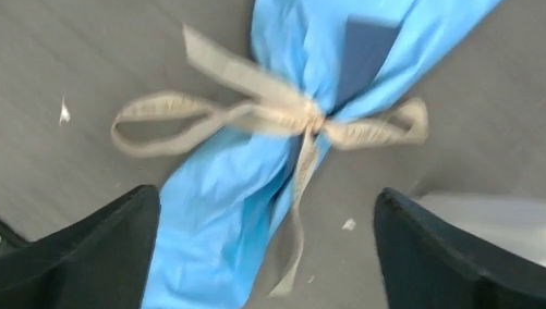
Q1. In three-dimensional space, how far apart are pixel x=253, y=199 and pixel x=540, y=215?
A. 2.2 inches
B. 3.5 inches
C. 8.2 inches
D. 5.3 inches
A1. C.

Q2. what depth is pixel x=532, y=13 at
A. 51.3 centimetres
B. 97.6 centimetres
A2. A.

